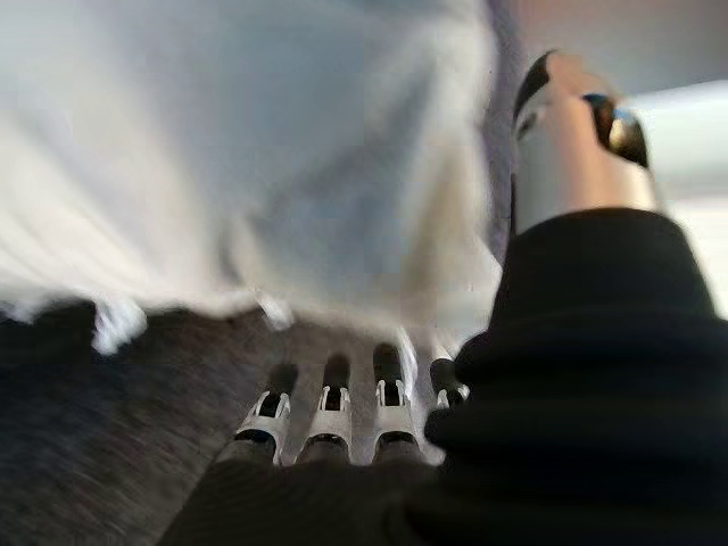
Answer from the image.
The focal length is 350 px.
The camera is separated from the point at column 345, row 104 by 19.9 cm.
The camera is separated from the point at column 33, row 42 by 14.6 cm.
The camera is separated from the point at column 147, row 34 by 16.1 cm.
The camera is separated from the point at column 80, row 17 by 15.0 cm.
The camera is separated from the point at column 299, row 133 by 19.4 cm.
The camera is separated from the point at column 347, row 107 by 20.0 cm.
